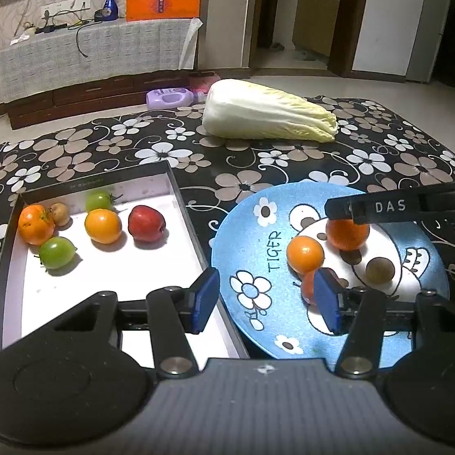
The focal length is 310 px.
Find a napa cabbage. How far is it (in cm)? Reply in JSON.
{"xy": [268, 117], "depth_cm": 41.4}
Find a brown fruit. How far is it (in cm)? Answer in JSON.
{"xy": [380, 270], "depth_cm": 24.9}
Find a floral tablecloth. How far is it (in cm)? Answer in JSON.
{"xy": [390, 160], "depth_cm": 45.6}
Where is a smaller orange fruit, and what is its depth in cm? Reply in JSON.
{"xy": [305, 254], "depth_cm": 24.6}
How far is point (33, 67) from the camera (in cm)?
115.6
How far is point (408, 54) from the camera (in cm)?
269.4
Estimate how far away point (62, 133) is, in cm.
42.1
